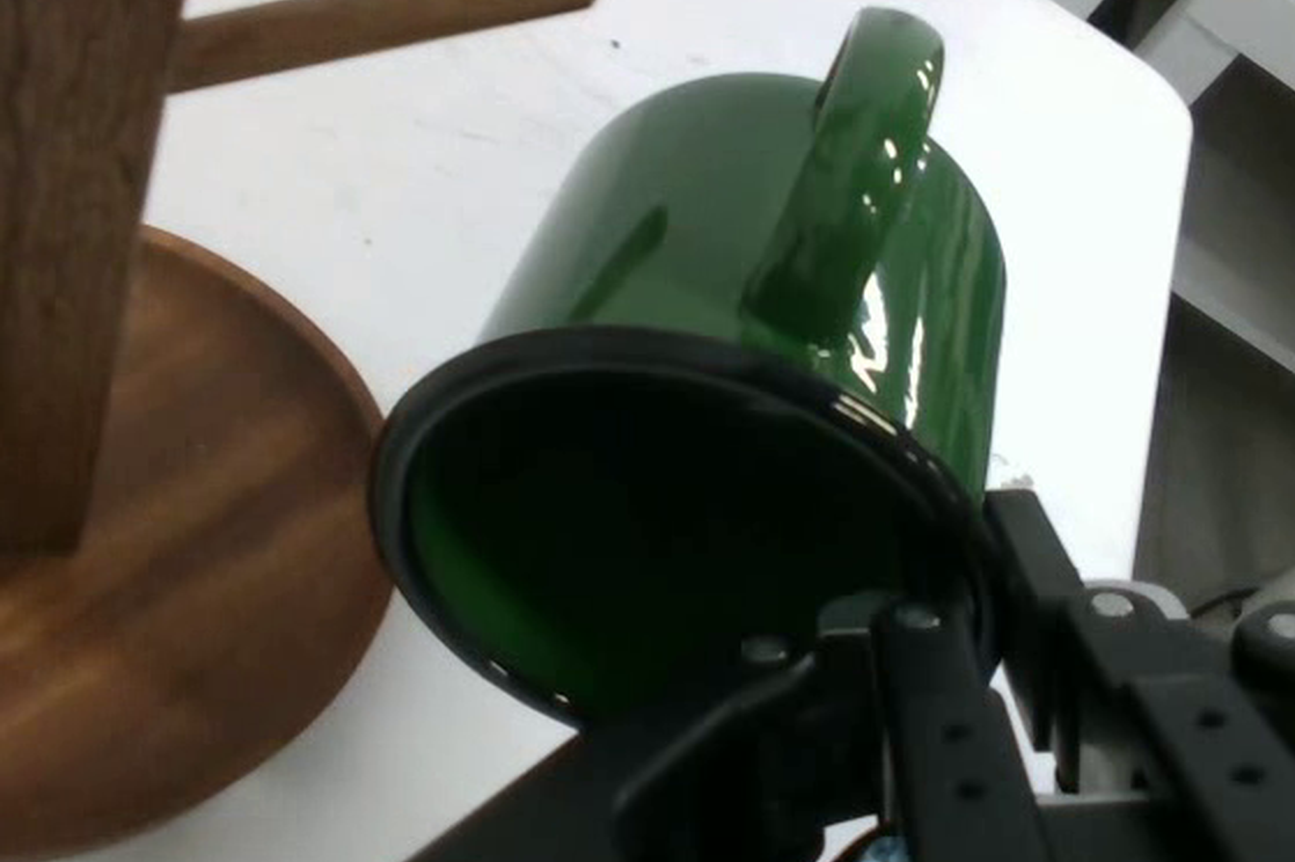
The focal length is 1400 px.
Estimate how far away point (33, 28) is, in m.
0.174
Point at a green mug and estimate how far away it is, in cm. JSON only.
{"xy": [707, 432], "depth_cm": 23.1}
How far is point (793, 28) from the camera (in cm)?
51.3
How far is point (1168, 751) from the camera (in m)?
0.115
